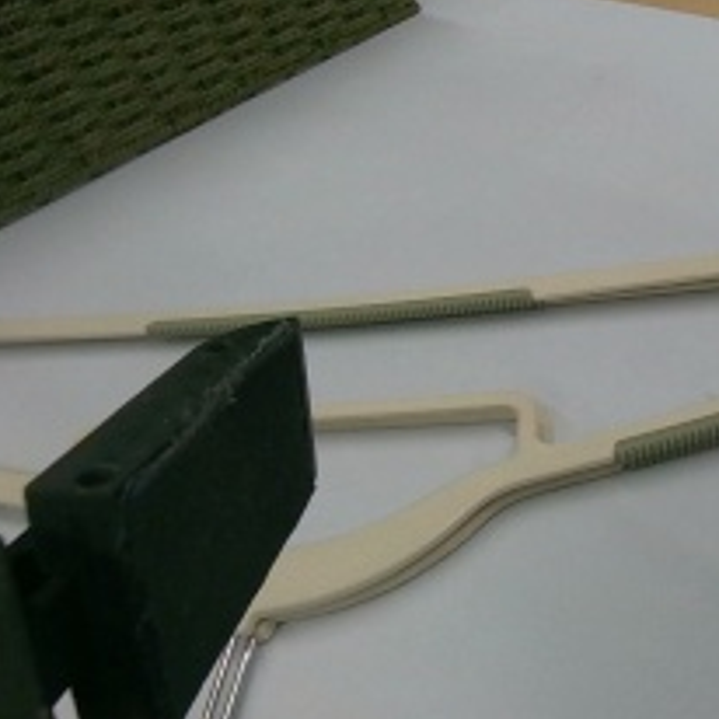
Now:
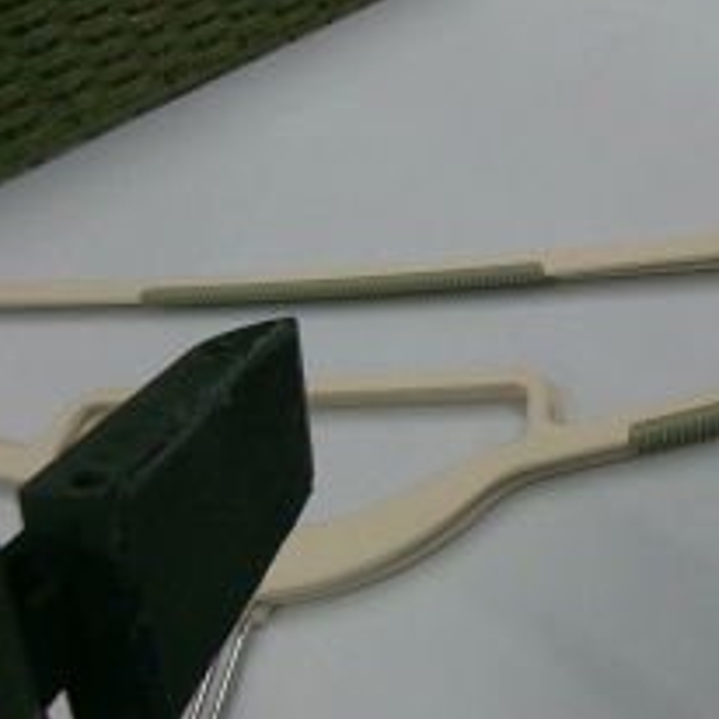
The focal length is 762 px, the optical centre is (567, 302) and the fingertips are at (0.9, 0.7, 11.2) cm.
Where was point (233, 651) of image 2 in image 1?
[239, 666]
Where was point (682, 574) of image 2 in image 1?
[667, 582]
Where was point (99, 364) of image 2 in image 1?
[110, 395]
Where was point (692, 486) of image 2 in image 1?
[676, 499]
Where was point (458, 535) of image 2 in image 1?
[452, 552]
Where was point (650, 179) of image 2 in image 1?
[634, 205]
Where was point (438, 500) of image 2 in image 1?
[431, 518]
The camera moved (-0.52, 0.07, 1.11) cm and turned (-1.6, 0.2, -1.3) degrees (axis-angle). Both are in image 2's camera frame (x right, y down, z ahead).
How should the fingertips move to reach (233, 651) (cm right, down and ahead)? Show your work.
Same point in image 1: (239, 666)
Lens distortion: small
With the camera's turn undone = (239, 666) rotated by (1.6, -0.2, 1.3) degrees = (232, 633)
Disparity in y = 633 - 651 = -18 px
Pixels from centre = 633 - 302 = 331 px
Depth = (focal length × move down - pixels from centre × move ahead) / disparity = (762 × 0.07 - 331 × 1.11) / (-18) = (53.34 - 367.41) / (-18) = -314.07 / (-18) = 17.4 cm
Right of the camera = (x - centre x) × depth / focal length = (233 - 567) × 17.4 / 762 = -7.6 cm
Down from the camera = (y - centre y) × depth / focal length = (651 - 302) × 17.4 / 762 = 8.0 cm
Offset = (right, down, depth) - fingertips = (-7.6, 8.0, 17.4) - (0.9, 0.7, 11.2) = (-8.5, 7.3, 6.2) cm
Is that point where the fingertips would close? no
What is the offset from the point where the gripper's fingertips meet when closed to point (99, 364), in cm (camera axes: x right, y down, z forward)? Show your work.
Same point in image 1: (110, 395)
Lens distortion: small
With the camera's turn undone = (110, 395) rotated by (1.6, -0.2, 1.3) degrees = (106, 363)
Disparity in x = 106 - 99 = 7 px, too small to triangulate
Estimated depth ≈ 26.0 cm
Right of the camera = (x - centre x) × depth / focal length = (99 - 567) × 26.0 / 762 = -16.0 cm
Down from the camera = (y - centre y) × depth / focal length = (364 - 302) × 26.0 / 762 = 2.1 cm
Offset = (right, down, depth) - fingertips = (-16.0, 2.1, 26.0) - (0.9, 0.7, 11.2) = (-16.9, 1.4, 14.8) cm
Is that point where the fingertips would close? no
